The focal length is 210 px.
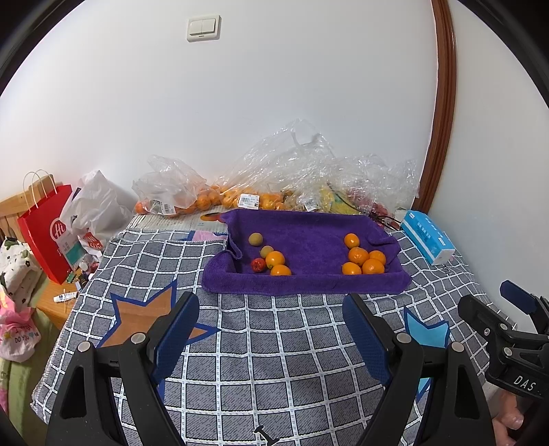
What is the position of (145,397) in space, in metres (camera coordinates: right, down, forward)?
(-0.038, 0.048, 0.042)

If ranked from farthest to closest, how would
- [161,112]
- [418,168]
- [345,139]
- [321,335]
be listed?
[418,168] → [345,139] → [161,112] → [321,335]

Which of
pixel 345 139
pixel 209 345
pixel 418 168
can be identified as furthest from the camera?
pixel 418 168

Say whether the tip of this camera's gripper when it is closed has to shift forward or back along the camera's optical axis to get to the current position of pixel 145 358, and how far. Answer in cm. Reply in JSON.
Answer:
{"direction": "back", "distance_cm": 7.0}

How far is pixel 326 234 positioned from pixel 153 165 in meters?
0.413

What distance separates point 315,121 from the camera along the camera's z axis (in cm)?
51.7

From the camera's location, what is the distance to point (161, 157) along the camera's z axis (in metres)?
0.378

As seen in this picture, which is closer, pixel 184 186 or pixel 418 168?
pixel 184 186

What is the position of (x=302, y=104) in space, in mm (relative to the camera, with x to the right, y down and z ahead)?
(85, -365, 485)

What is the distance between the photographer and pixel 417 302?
31.1cm

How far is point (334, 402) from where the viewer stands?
0.615 ft

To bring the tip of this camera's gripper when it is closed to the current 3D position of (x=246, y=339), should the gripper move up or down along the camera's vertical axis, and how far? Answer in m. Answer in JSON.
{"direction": "down", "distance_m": 0.101}

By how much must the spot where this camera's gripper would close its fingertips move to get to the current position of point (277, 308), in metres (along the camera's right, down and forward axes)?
(0.010, 0.072, 0.180)

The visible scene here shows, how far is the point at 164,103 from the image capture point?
437 mm

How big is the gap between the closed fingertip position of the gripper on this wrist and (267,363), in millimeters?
158

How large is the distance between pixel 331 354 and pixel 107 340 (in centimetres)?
32.1

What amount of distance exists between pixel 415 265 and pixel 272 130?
499mm

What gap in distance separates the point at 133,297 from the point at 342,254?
40.3 cm

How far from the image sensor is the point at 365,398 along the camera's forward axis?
18.9 cm

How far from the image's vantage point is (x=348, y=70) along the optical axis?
424mm

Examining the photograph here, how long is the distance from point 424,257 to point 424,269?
0.165 feet

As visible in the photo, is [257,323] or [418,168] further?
[418,168]

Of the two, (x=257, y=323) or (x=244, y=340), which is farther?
(x=257, y=323)

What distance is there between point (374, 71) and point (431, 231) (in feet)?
1.598

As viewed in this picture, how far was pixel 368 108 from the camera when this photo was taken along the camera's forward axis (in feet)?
1.621

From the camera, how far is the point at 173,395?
178 mm

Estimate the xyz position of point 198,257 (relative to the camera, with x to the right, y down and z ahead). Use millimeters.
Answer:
(-136, 37, 381)
